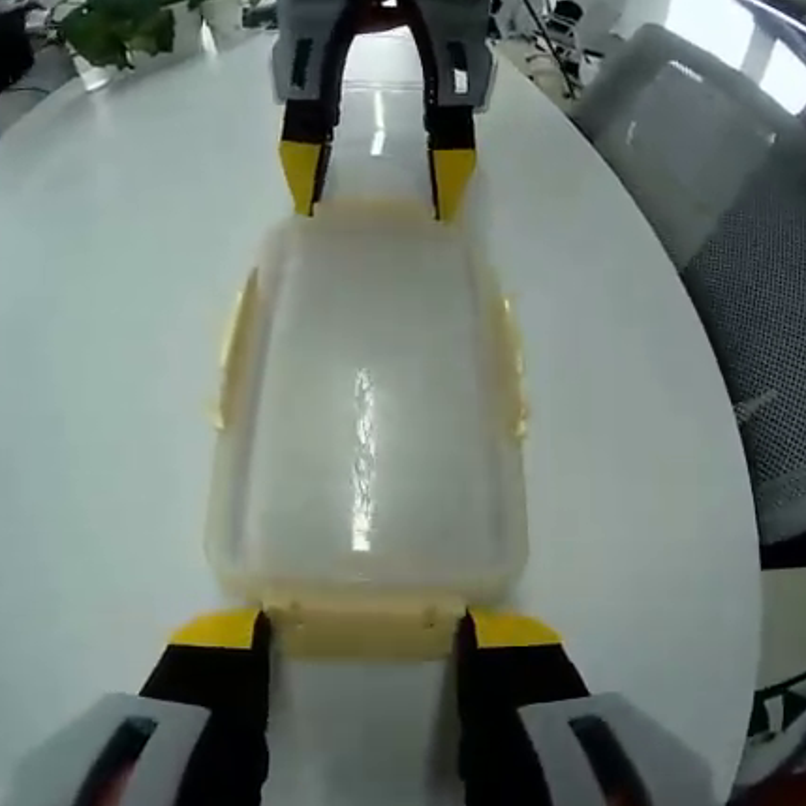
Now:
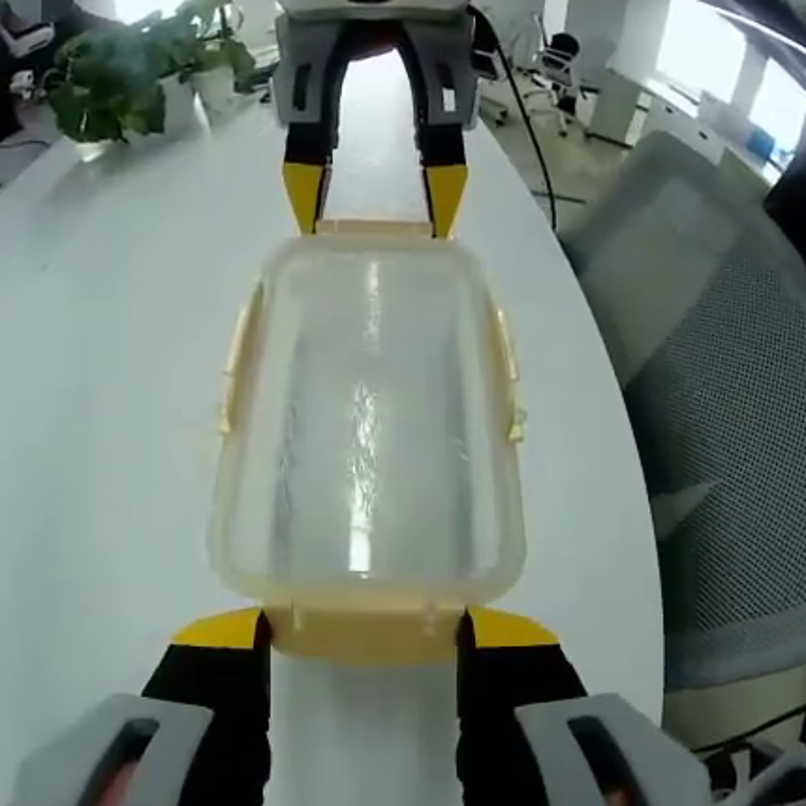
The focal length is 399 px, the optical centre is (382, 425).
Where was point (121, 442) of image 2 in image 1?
[109, 251]
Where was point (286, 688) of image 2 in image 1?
[271, 488]
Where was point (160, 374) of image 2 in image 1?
[161, 194]
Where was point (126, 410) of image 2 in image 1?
[120, 226]
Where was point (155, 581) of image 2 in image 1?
[117, 371]
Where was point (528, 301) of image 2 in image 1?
[543, 145]
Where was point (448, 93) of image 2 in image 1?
moved
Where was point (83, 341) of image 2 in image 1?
[83, 193]
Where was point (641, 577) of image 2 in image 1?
[709, 383]
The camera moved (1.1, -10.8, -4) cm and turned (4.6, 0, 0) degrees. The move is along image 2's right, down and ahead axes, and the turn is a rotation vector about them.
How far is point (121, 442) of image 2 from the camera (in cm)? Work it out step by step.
Match in image 1: (109, 251)
Lens distortion: too large to triangulate
Depth by eye ≈ 24.1 cm
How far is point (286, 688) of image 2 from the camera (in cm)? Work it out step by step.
Match in image 1: (271, 488)
Lens distortion: too large to triangulate
Depth by eye ≈ 17.6 cm
